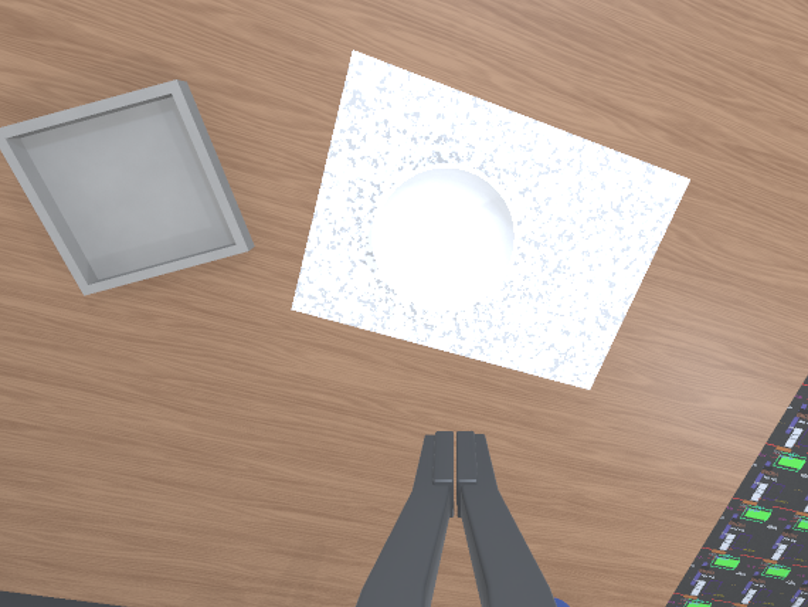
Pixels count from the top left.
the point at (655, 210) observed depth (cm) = 43
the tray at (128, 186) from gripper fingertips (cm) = 37
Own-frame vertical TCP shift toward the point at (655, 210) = up
